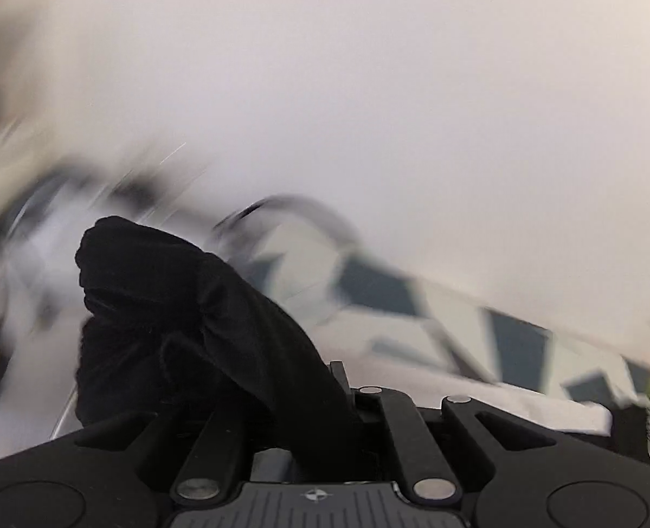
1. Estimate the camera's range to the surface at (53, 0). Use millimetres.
316mm.
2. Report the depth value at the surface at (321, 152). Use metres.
0.412m.
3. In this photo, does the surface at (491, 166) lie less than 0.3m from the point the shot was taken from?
Nope.
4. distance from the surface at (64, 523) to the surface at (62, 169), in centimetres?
49.2cm.
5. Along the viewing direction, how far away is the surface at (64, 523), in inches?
1.7in.
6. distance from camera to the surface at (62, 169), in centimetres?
41.4cm.
